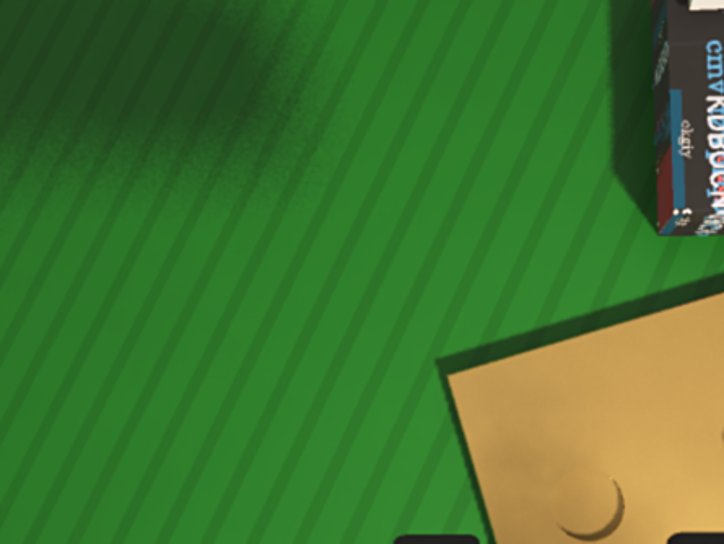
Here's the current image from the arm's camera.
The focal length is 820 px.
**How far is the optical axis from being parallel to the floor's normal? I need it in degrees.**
About 15°.

